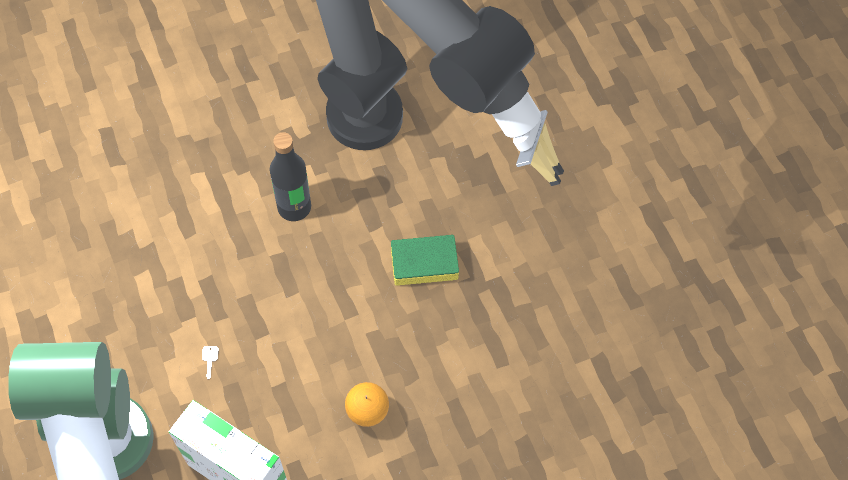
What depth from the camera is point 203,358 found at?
6.747 ft

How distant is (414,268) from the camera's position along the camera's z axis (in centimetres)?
209.8

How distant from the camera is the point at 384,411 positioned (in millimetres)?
1978

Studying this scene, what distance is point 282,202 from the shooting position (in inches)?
83.12

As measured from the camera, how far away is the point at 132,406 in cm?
198.6

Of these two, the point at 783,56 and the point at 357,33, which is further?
the point at 783,56

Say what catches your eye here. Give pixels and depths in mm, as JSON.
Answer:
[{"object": "bottle", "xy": [289, 180], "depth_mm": 2040}, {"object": "sponge", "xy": [424, 260], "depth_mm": 2105}]

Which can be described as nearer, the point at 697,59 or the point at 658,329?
the point at 658,329

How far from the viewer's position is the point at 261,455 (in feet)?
5.91

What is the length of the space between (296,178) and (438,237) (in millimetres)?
266

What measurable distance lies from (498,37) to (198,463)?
30.90 inches

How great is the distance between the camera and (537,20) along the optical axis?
2.36 m

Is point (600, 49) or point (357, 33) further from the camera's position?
point (600, 49)

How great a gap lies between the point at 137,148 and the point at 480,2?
702mm

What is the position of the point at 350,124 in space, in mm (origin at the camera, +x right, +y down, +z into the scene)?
(-131, -206, 2215)

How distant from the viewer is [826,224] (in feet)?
7.17

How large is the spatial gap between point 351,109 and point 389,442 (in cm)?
56.6

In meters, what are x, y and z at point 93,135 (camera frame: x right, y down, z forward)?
(-0.596, -0.188, 2.237)
